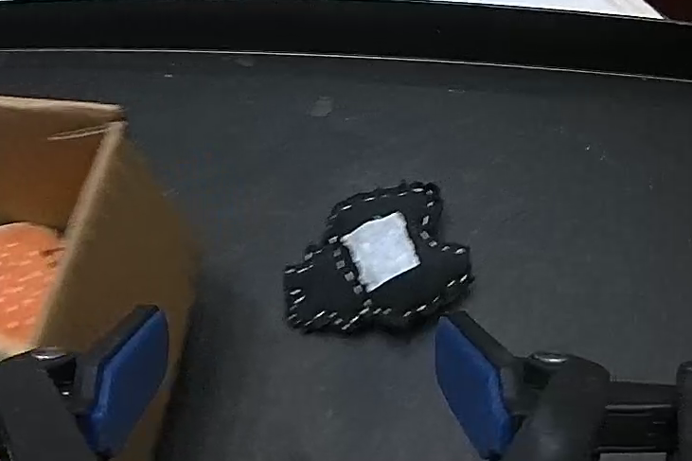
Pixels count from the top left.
> the small black plush toy, width
[metres] Just the number.
0.061
> Camera-to-black tray at (600, 157) range? [metres] Just the number.
0.264
> Give me the range from the camera to the small black plush toy. [metres] Just the number.
0.230
